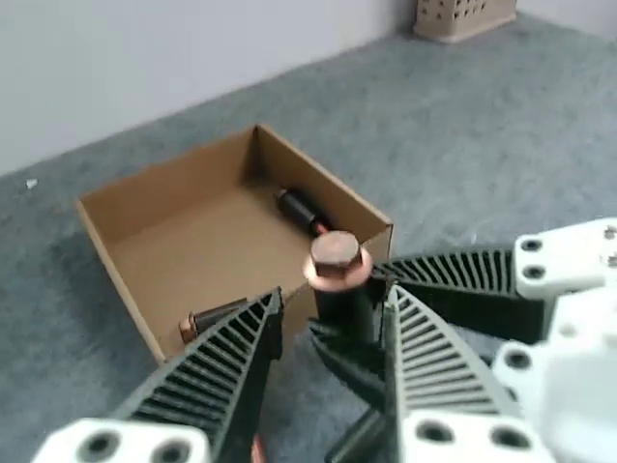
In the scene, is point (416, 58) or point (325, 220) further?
point (416, 58)

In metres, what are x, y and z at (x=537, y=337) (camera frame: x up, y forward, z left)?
(-0.030, 0.124, -0.065)

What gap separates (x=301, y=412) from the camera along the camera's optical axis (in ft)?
0.782

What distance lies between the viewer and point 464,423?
0.245 ft

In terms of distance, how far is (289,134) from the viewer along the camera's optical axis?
0.428 m

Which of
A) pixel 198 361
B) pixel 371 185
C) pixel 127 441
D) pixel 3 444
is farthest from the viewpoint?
pixel 371 185

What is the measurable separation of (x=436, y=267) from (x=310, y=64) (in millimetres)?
451

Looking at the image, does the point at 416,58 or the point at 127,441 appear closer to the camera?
the point at 127,441

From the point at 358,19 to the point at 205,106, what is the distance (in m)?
0.227

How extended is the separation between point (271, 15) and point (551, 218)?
1.142 ft

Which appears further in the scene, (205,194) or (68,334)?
(205,194)

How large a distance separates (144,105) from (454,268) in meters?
0.397

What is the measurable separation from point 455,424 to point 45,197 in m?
0.403

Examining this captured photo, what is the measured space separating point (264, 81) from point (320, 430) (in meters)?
0.401

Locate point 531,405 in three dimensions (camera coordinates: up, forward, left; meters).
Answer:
(-0.037, 0.092, -0.047)

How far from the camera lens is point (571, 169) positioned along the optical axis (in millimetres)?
371

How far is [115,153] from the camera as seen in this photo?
16.62 inches

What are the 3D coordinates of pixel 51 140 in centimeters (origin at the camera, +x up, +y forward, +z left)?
(8.6, 41.4, 24.2)

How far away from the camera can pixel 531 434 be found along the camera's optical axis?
7.3 centimetres

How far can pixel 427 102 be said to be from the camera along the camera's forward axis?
459 millimetres

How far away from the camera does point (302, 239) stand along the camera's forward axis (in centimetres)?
32.6

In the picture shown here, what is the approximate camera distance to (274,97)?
48.5 cm

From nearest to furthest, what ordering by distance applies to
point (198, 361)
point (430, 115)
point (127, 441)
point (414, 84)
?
point (127, 441) → point (198, 361) → point (430, 115) → point (414, 84)
